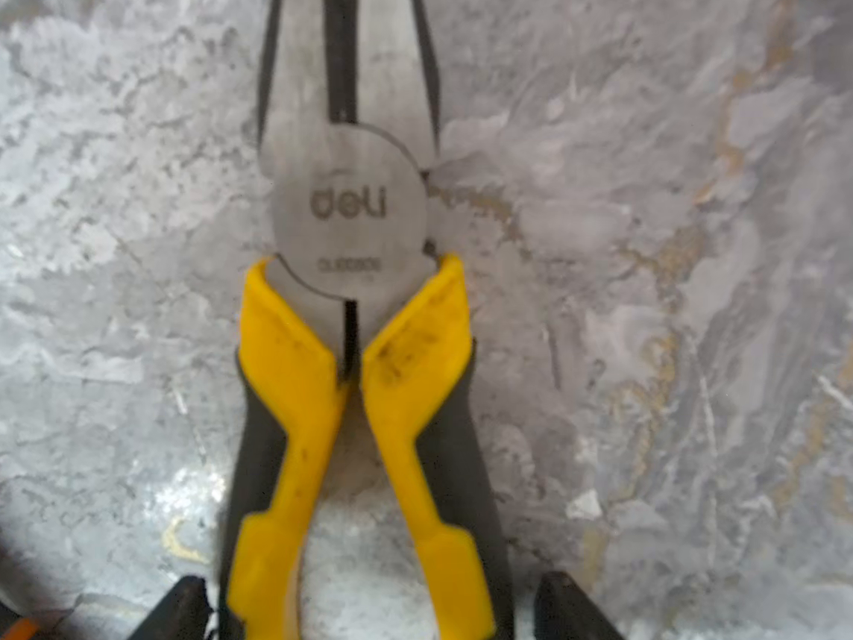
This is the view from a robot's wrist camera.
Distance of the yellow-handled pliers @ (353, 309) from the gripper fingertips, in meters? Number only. 0.056
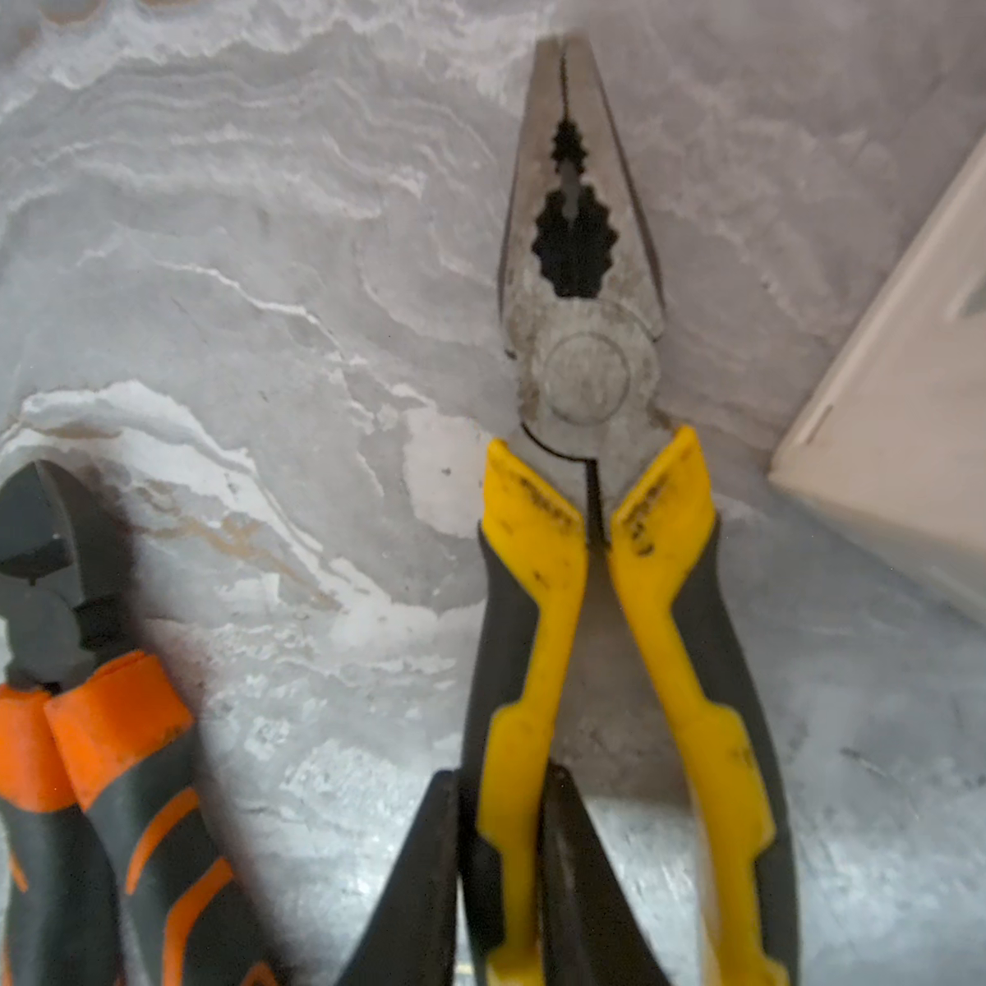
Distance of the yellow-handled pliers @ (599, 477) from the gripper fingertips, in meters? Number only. 0.055
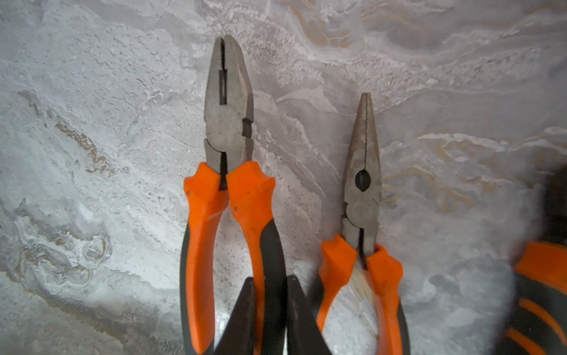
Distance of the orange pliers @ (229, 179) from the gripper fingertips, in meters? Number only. 0.054
